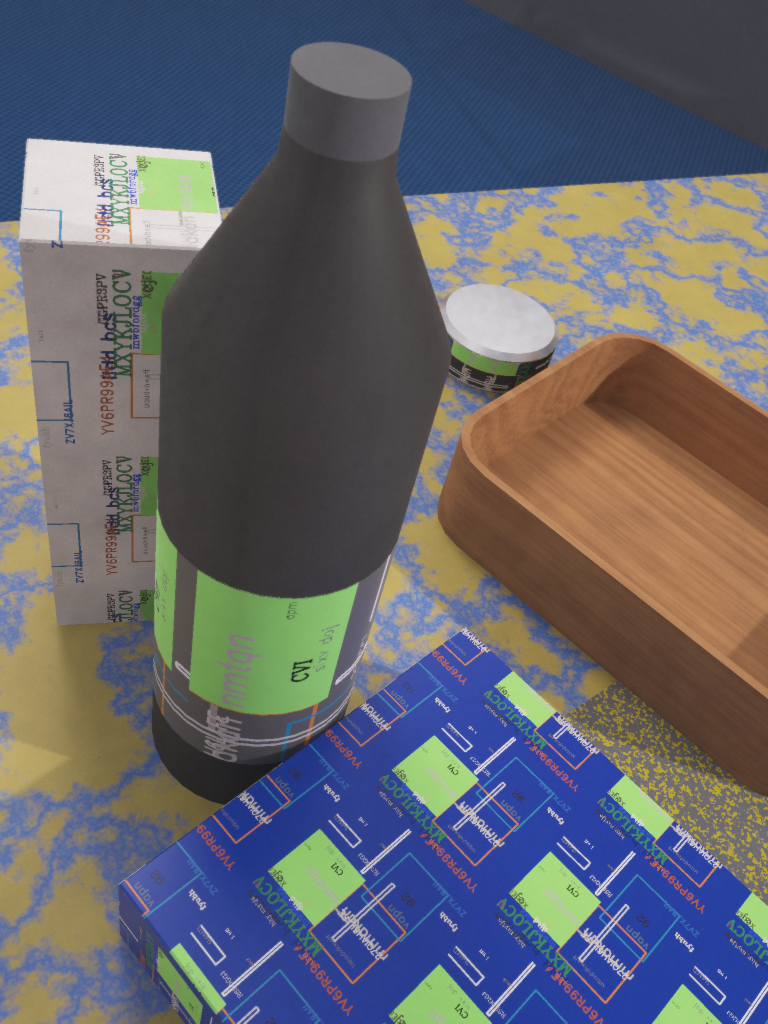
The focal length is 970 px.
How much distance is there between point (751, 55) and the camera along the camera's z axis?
2.608 m

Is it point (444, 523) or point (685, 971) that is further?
point (444, 523)

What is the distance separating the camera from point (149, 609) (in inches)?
18.94

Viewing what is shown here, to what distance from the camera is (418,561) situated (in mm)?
549

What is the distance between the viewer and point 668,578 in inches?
22.44

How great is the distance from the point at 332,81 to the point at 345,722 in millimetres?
262

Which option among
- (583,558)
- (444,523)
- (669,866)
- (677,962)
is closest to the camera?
(677,962)

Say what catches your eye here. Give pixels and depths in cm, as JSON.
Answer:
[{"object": "box", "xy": [104, 353], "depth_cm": 36.0}, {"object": "can", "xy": [497, 336], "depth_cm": 64.9}]

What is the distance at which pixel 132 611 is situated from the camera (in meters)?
0.480

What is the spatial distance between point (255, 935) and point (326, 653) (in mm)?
102

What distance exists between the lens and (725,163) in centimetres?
259.1

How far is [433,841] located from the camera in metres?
0.381

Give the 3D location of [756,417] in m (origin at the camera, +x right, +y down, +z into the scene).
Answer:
(0.233, -0.059, 0.606)

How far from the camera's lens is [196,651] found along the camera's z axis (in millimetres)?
355

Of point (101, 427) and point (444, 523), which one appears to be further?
point (444, 523)

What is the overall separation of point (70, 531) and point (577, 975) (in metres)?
0.274

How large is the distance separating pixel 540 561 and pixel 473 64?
2.557 meters

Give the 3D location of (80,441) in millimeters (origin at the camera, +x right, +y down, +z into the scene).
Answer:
(-122, -28, 390)
